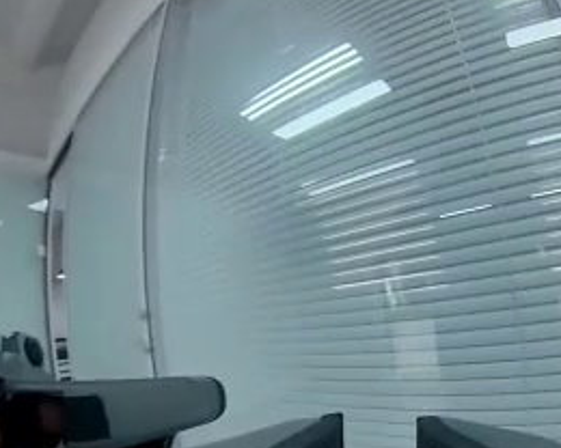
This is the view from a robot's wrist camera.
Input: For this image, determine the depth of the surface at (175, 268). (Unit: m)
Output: approximately 0.822 meters
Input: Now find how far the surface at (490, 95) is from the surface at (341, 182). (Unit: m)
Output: approximately 0.252 meters
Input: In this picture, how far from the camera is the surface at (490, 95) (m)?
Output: approximately 0.354 meters
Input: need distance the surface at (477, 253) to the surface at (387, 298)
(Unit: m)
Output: approximately 0.142 meters
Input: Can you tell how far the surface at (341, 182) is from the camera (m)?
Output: approximately 0.506 meters
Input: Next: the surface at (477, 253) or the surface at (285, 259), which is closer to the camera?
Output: the surface at (477, 253)
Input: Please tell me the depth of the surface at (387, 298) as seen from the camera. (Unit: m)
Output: approximately 0.426 meters
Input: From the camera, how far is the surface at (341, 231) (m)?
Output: approximately 0.493 meters
